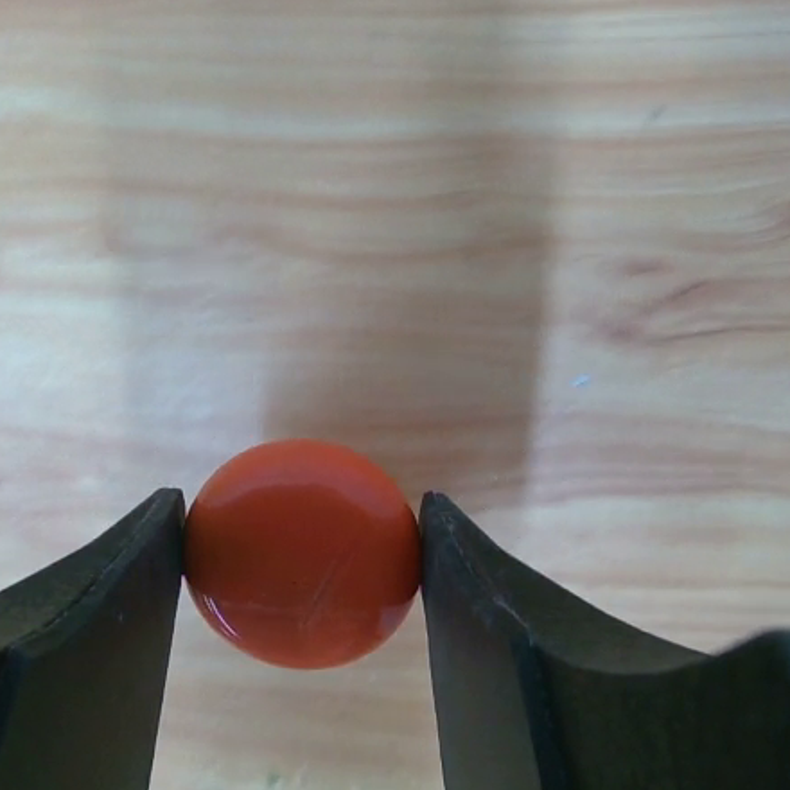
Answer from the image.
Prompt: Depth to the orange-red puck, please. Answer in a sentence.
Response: The orange-red puck sits about 0.134 meters away.

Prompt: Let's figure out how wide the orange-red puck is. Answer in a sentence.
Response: It measures about 0.046 meters.

